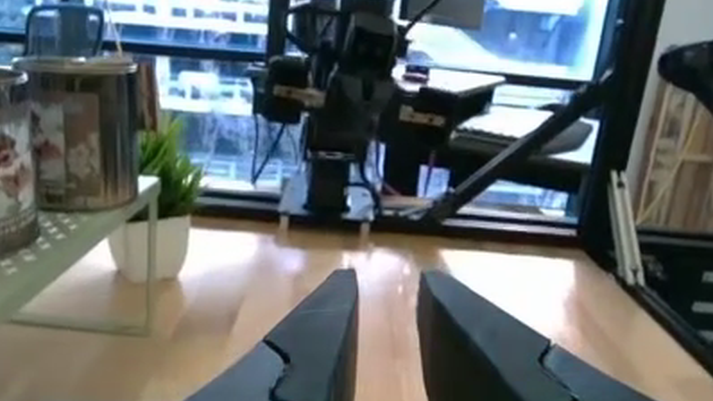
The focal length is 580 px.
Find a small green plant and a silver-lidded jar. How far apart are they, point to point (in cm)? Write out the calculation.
Small green plant: at (165, 162), depth ≈ 55.6 cm
Silver-lidded jar: at (85, 88), depth ≈ 35.6 cm
Offset across the image ≈ 3.5 cm
Depth offset = 55.6 - 35.6 = 20.0 cm
Total distance = √(offset across the image² + depth offset²) = √(3.5² + 20.0²) = 20.3 cm
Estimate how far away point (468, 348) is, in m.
0.07
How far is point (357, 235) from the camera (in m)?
0.77
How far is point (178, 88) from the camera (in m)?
3.52
